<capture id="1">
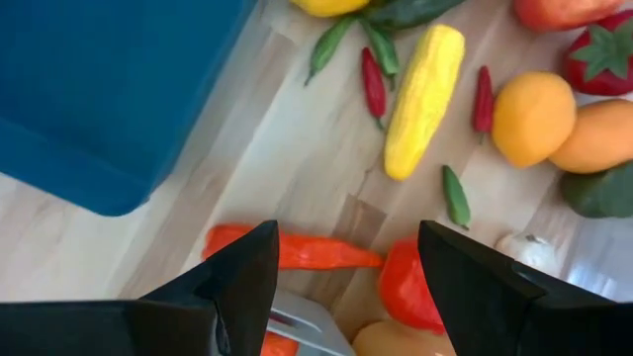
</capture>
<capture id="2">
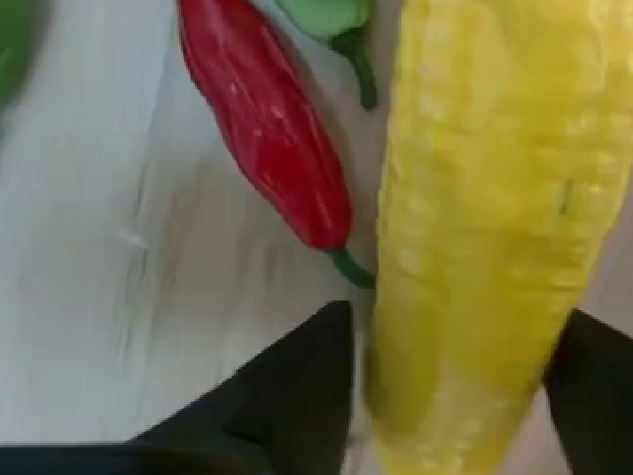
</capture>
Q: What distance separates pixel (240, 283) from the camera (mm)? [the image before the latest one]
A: 69 millimeters.
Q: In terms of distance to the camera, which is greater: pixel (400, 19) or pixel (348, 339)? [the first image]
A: Pixel (348, 339).
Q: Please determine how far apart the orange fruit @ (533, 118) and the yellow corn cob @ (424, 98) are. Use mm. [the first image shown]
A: 86 millimeters.
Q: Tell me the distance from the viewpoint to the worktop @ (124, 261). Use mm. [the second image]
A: 114 millimeters.
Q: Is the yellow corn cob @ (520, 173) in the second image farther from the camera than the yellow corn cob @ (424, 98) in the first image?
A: Nope.
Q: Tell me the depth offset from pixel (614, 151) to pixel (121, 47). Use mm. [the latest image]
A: 34 millimeters.
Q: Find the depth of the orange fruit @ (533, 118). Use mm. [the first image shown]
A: 243 millimeters.
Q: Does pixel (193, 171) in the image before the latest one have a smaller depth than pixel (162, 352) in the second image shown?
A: Nope.
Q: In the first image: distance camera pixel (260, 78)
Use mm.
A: 250 millimeters.
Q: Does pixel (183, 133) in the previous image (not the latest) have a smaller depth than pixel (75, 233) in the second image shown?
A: Nope.
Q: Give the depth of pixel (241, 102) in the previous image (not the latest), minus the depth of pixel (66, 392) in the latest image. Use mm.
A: 127 millimeters.
